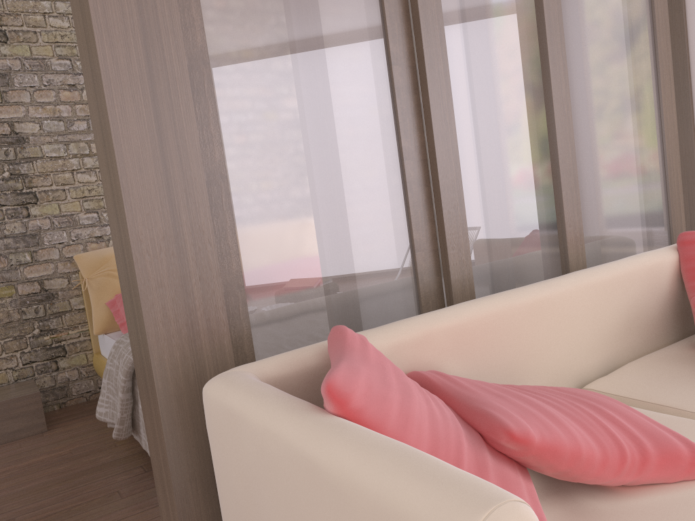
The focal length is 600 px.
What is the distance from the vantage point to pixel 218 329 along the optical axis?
1.49m

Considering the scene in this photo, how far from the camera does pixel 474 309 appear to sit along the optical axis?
1.66 m

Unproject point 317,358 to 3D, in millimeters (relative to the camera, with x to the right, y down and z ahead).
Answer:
(-70, 227, 1391)

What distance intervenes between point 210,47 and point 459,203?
0.92m

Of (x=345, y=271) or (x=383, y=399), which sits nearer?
(x=383, y=399)

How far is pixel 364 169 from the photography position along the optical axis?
6.12ft

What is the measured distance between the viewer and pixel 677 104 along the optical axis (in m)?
3.61

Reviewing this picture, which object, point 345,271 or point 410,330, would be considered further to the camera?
point 345,271

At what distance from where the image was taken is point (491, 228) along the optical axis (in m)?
2.10

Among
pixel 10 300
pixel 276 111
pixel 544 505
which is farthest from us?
pixel 10 300

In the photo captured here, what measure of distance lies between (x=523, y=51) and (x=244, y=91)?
1096mm

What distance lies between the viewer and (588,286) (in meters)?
1.90

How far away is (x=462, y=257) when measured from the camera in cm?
201

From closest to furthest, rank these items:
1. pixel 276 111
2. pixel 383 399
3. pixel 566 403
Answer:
pixel 383 399
pixel 566 403
pixel 276 111

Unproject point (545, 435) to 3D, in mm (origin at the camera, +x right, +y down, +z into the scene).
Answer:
(367, 325, 1116)

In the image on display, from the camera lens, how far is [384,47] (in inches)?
74.8

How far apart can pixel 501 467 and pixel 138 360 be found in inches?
36.2

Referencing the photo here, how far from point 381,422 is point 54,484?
2.34m

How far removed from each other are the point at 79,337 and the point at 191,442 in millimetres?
2865

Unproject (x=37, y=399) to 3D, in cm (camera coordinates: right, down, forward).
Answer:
(-177, 80, 345)

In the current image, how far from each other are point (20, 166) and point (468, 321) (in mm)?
3289

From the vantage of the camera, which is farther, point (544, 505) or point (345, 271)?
point (345, 271)

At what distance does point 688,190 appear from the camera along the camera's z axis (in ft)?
11.9
